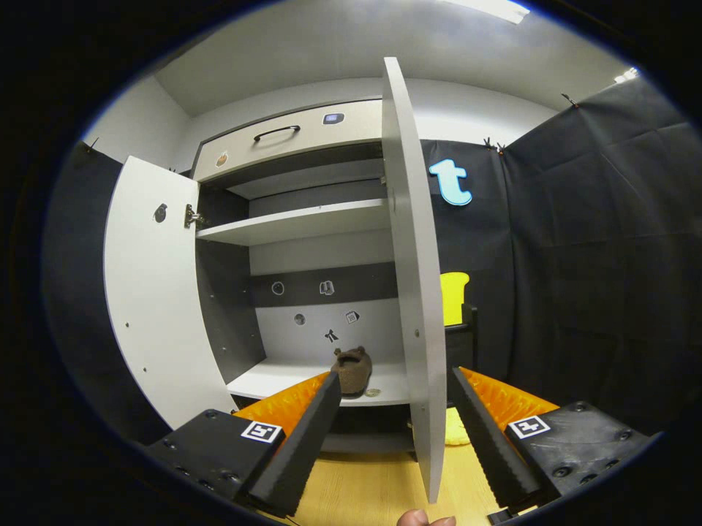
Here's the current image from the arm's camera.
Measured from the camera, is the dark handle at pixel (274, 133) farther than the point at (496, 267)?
no
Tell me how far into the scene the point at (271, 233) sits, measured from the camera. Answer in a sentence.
From the lens, the point at (271, 233) is about 60.3 centimeters away.
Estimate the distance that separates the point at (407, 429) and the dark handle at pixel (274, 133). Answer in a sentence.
In the real scene, the point at (407, 429) and the dark handle at pixel (274, 133) are separated by 91.6 centimeters, point to point.
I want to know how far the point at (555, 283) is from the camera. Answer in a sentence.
The point at (555, 283) appears at a camera distance of 69.6 centimeters.
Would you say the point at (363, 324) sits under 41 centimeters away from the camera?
no
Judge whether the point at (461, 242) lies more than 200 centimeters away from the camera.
no
